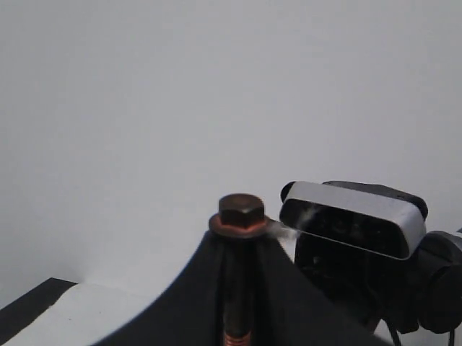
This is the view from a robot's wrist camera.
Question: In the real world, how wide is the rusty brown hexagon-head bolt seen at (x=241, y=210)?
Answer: Approximately 1.4cm.

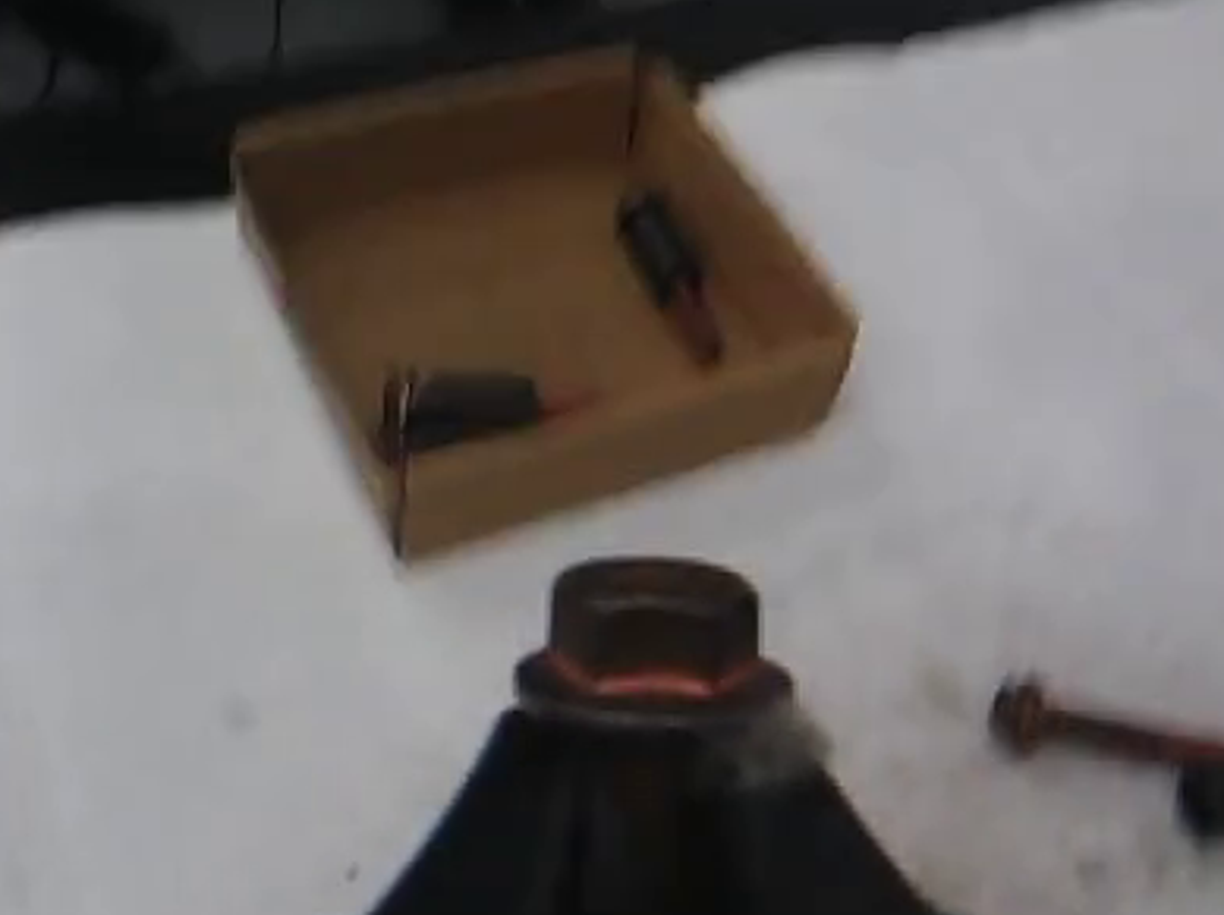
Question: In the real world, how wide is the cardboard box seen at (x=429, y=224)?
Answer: Approximately 15.9cm.

